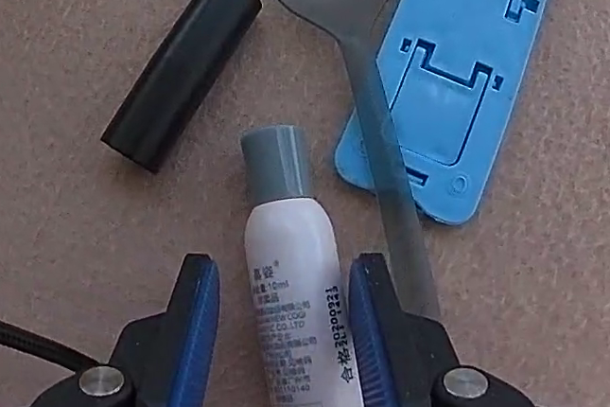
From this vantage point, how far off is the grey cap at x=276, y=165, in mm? about 123 mm
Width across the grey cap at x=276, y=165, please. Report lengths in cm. about 1.3 cm
